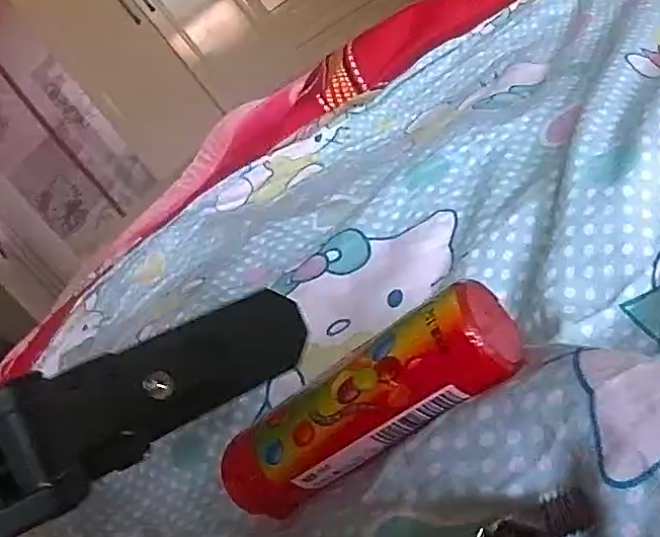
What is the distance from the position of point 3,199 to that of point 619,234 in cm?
357.9

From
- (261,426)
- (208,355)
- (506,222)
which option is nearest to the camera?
(208,355)

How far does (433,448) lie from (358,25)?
8.695 ft

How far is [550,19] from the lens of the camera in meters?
0.402

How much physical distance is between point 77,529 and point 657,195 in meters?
0.253

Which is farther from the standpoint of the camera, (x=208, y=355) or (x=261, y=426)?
(x=261, y=426)

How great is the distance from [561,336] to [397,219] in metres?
0.114

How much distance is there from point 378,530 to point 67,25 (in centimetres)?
274.7

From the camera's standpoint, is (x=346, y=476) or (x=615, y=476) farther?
(x=346, y=476)

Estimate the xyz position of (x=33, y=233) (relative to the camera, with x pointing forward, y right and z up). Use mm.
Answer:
(3198, -1652, 282)

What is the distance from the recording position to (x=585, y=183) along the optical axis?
19.3 centimetres

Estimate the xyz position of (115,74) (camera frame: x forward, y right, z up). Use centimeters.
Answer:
(246.5, -92.9, 85.7)

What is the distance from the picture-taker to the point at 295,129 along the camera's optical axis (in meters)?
0.597

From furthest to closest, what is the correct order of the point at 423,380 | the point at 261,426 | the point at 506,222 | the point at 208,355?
the point at 506,222 > the point at 261,426 > the point at 423,380 > the point at 208,355

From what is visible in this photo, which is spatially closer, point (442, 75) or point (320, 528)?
point (320, 528)

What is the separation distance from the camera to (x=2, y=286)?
2.550 metres

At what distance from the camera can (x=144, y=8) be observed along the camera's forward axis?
2.392 meters

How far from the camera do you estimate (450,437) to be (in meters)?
0.139

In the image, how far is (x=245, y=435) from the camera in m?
0.177

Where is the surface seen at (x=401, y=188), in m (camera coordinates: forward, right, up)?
(0.279, 0.031, 0.036)

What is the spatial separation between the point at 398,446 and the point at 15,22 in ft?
12.208

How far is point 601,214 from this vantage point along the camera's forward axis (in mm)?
182

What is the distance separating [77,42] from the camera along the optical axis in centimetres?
237.9
